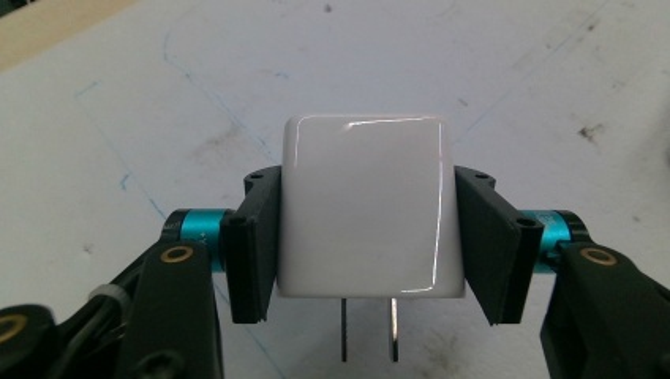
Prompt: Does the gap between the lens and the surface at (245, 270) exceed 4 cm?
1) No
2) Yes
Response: 2

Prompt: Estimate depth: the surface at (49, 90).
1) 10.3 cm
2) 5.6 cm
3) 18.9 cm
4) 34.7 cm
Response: 3

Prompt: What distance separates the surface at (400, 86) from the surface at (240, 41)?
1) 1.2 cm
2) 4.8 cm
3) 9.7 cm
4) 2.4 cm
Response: 3

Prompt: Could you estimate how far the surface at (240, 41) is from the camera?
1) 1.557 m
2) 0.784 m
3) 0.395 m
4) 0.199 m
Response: 4

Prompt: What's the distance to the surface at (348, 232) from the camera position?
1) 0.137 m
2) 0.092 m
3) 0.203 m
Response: 2

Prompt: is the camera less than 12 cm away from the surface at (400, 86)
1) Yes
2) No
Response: 2

